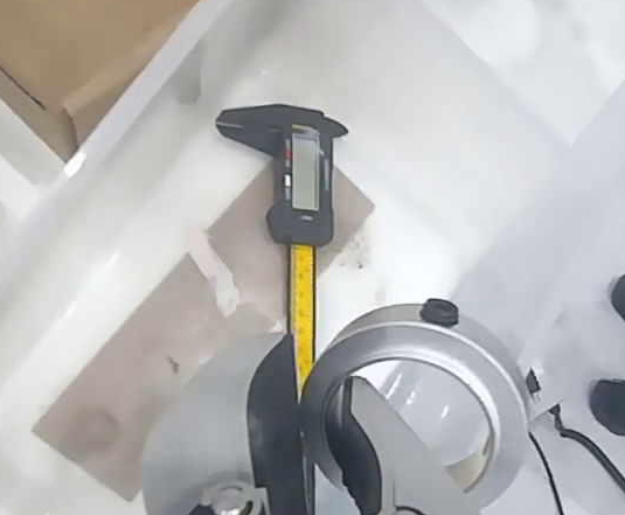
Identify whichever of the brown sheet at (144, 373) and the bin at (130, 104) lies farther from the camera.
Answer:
brown sheet
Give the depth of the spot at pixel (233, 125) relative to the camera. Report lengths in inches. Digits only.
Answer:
12.3
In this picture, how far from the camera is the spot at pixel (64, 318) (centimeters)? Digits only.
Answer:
27.5
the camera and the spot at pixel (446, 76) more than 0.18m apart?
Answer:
yes
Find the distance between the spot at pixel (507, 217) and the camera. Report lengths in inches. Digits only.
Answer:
14.7
